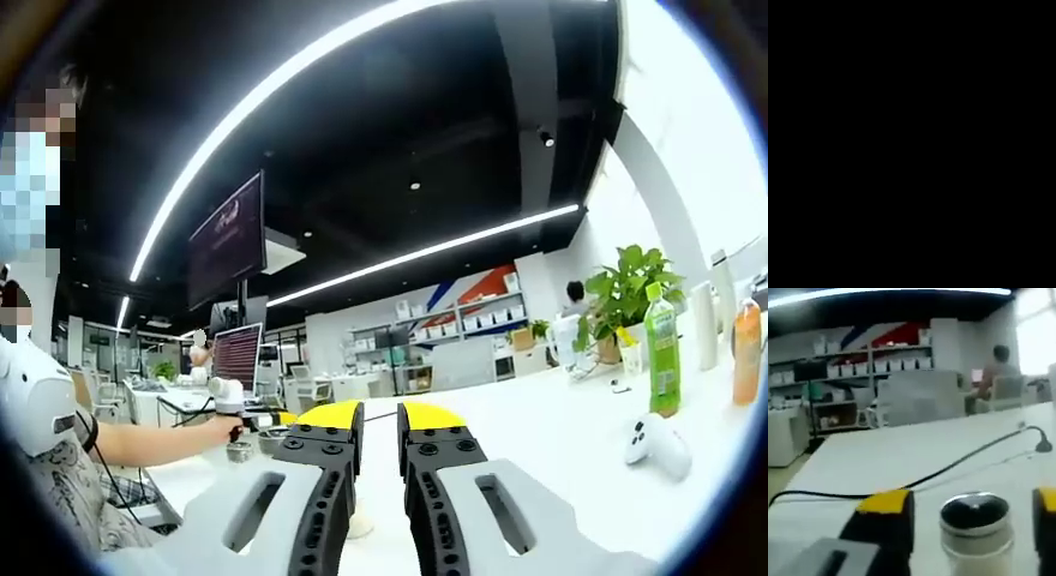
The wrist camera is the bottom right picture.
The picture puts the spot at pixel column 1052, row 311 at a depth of 265 centimeters.
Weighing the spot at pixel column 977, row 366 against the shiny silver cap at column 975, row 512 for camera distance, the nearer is the shiny silver cap at column 975, row 512.
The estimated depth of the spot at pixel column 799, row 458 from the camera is 319 centimeters.
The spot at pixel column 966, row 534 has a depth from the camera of 11 centimeters.
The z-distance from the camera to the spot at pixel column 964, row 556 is 11 centimeters.
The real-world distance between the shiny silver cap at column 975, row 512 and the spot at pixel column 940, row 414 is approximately 125 centimeters.
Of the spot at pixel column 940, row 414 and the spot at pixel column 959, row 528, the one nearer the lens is the spot at pixel column 959, row 528.
